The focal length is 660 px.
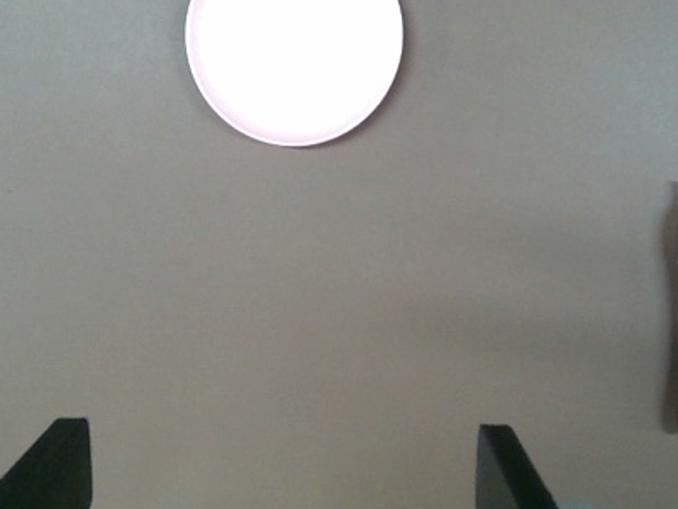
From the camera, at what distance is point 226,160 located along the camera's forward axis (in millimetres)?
633

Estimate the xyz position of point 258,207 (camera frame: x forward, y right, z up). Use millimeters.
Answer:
(643, -79, 46)

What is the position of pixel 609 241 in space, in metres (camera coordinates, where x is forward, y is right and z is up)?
(0.639, 0.261, 0.013)

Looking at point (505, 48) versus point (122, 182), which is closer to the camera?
point (505, 48)

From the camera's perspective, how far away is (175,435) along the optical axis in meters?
0.698

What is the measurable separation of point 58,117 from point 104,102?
4.9 centimetres

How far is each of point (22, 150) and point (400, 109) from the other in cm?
37.5

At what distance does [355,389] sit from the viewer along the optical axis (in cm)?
67.9

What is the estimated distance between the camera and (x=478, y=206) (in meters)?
0.635

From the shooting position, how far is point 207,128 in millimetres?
627

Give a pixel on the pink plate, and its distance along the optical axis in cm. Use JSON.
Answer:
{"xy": [297, 33], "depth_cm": 59.6}

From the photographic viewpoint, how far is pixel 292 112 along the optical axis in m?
0.611

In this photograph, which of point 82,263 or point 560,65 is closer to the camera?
point 560,65

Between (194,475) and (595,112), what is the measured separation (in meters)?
0.548

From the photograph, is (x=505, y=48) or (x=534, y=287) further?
(x=534, y=287)

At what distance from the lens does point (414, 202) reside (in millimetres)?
636

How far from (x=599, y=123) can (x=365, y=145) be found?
221mm

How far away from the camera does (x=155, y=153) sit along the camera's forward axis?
0.635 meters
